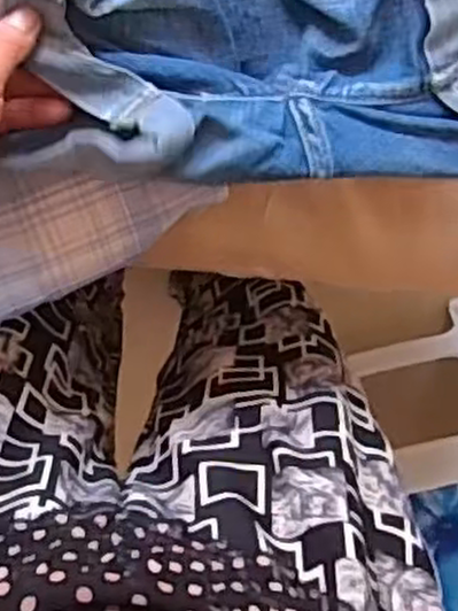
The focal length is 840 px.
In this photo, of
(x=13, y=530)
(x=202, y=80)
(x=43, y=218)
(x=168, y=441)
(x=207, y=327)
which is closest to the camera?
(x=13, y=530)

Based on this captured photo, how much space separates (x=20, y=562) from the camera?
0.335 meters

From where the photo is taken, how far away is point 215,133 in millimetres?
388

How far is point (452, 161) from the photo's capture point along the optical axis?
0.423m

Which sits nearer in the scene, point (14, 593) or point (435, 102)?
point (14, 593)

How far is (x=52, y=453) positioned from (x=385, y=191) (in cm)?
25.9

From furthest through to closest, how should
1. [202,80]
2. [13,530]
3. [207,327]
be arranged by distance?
[207,327], [202,80], [13,530]

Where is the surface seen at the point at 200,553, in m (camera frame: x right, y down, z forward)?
(-0.012, 0.098, 0.353)

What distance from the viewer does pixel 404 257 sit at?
0.578 metres

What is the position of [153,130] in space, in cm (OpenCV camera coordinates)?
(-3.3, -7.7, 36.3)

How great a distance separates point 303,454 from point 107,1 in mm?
260

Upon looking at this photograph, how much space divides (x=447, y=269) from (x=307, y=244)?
105 millimetres

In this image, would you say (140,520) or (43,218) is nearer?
(140,520)

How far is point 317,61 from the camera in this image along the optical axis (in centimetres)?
42.5

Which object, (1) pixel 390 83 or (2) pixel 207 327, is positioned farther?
(2) pixel 207 327

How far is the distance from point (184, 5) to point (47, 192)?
12.1cm

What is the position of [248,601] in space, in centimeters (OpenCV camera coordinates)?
(0.7, 10.9, 33.3)

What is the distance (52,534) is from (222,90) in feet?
0.698

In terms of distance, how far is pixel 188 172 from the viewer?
1.281 ft

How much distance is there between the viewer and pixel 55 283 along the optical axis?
0.454 meters

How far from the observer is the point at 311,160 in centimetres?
40.6

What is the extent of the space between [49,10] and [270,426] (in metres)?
0.262

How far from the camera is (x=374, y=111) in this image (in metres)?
0.413
